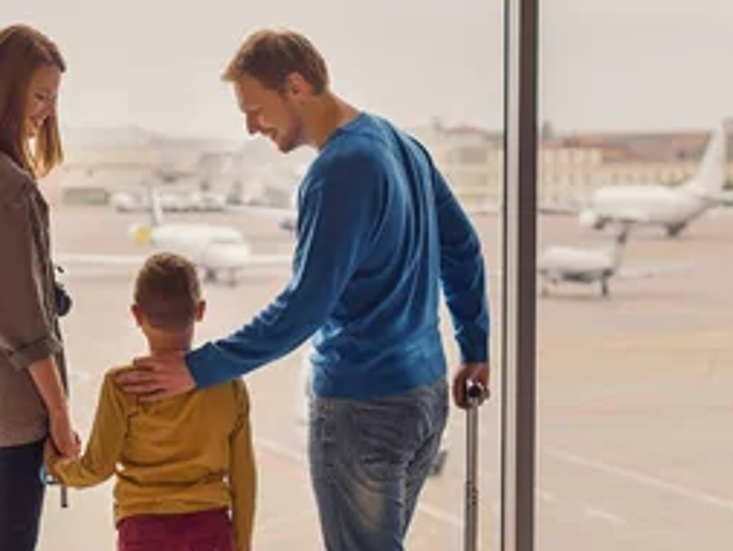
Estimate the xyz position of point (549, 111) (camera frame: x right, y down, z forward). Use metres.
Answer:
(0.37, -0.34, 3.61)

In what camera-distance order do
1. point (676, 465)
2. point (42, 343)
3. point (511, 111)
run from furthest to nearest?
1. point (676, 465)
2. point (511, 111)
3. point (42, 343)

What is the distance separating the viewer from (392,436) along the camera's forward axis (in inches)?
123

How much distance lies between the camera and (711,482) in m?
33.3

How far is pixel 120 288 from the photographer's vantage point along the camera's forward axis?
371cm

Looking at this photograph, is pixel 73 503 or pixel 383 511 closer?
pixel 383 511

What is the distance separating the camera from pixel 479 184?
3915mm

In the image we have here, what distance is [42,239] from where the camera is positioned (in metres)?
3.04

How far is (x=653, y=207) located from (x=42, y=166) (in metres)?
3.84

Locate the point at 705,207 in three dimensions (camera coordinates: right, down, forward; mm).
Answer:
(1286, -259, 6732)

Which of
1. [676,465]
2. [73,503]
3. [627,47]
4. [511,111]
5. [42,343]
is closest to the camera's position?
[42,343]

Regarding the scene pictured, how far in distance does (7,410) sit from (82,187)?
38.8 inches

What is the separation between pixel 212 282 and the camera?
3.93 meters

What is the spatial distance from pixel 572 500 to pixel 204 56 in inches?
802

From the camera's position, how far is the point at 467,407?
11.0ft

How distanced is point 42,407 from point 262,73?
0.72 metres

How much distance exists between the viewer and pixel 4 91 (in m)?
3.05

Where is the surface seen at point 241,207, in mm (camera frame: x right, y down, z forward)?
(-287, -157, 3975)

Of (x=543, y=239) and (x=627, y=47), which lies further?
(x=627, y=47)

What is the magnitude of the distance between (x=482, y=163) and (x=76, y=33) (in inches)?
38.7

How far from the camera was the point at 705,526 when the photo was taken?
1184 inches

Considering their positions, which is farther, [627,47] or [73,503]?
[73,503]

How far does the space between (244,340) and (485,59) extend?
1.04m
